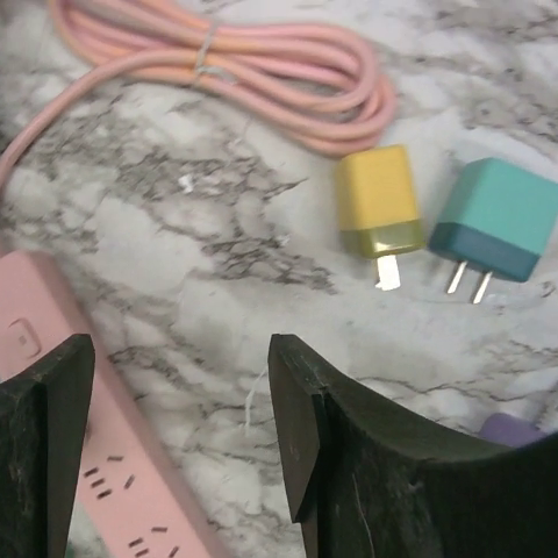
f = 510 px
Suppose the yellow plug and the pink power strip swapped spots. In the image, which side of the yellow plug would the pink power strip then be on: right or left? right
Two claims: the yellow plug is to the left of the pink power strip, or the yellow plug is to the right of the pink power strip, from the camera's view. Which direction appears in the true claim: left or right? right
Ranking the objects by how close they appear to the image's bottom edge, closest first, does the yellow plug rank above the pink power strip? no
